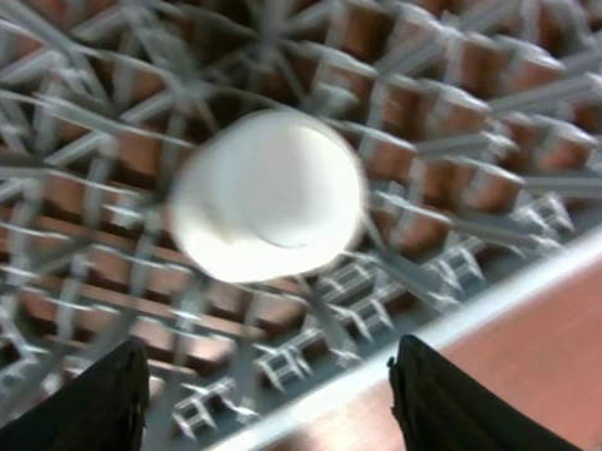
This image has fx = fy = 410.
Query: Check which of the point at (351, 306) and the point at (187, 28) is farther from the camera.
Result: The point at (351, 306).
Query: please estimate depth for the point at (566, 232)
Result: 11.0in.
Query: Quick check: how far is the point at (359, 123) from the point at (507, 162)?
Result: 4.1in.
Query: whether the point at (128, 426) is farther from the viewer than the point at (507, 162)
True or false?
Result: False.
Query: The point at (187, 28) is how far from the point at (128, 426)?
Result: 8.8in.
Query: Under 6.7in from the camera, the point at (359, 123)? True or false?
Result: False.
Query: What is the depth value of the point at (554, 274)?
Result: 10.5in.
